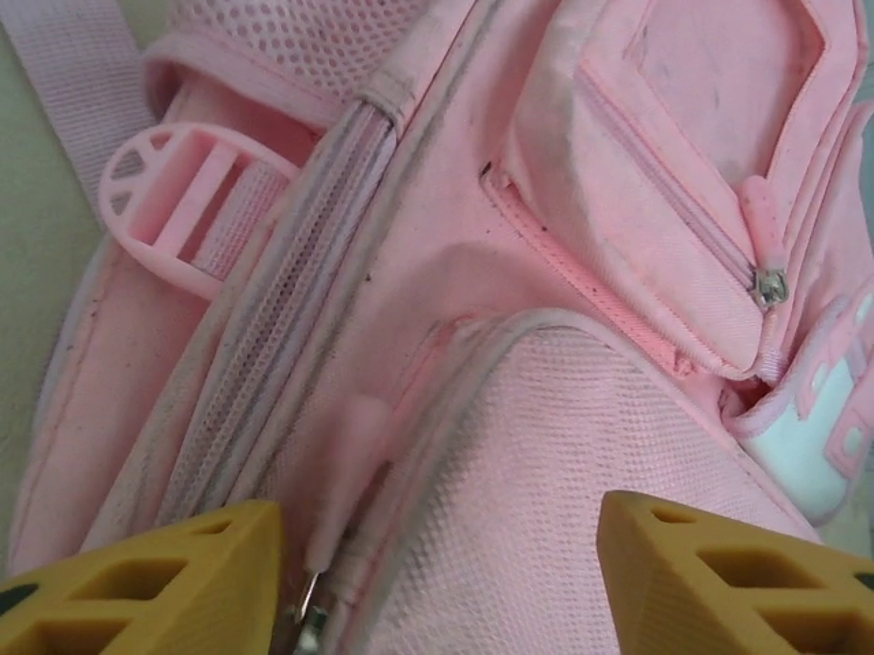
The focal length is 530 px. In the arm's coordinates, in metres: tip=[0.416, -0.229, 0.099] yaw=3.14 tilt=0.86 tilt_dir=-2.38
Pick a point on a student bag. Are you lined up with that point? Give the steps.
Student bag: pixel (546, 410)
Where the gripper would land if it went straight down: (402, 507)
Error right in the picture ≈ 0.032 m
Error up in the picture ≈ 0.018 m
Picture right, in the arm's axes = (cos(yaw), sin(yaw)) = (cos(3.14), sin(3.14)) = (-1.000, 0.002)
Picture up, in the arm's axes = (-sin(yaw), cos(yaw)) = (-0.002, -1.000)
Move = error right * picture right + error up * picture up = 0.032 * (-1.000, 0.002) + 0.018 * (-0.002, -1.000) = (-0.032, -0.018) m
Goal = tip + move = (0.416, -0.229) + (-0.032, -0.018) = (0.384, -0.247) m
Length of the move = sqrt((-0.032)^2 + (-0.018)^2) = 0.037 m
Lined up (within 0.02 m)? 0.037 >= 0.02, so no
